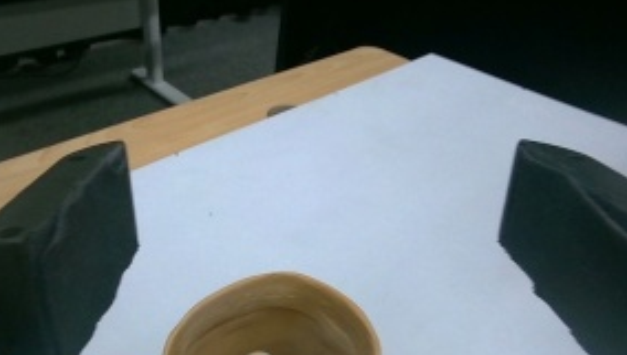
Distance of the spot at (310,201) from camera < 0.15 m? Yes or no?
No

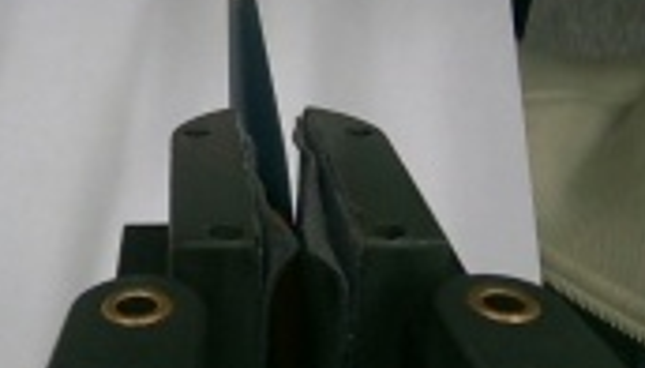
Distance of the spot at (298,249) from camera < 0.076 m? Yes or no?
No

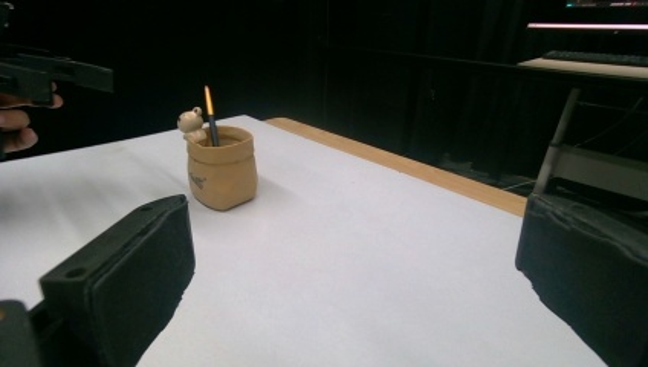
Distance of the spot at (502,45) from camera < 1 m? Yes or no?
No

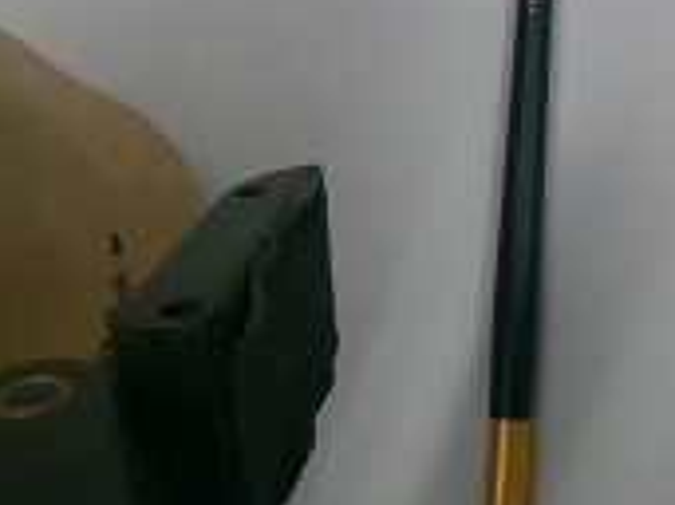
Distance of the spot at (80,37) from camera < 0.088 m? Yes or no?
No

